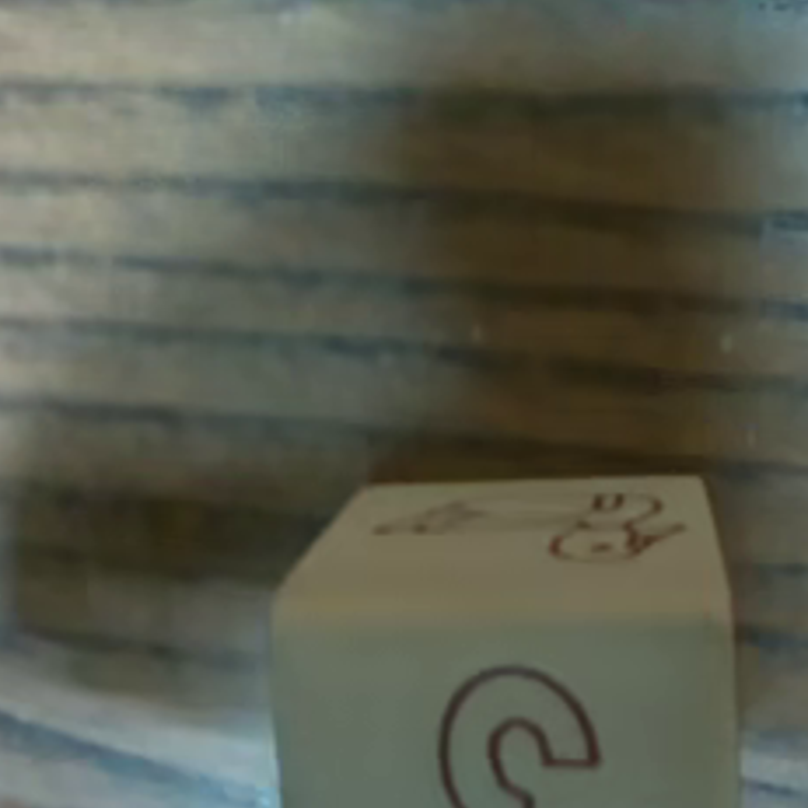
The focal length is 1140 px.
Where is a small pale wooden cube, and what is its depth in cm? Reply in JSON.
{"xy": [501, 620], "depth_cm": 7.2}
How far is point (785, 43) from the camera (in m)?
0.097
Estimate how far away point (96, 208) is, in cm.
10.4
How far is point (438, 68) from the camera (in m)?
0.100
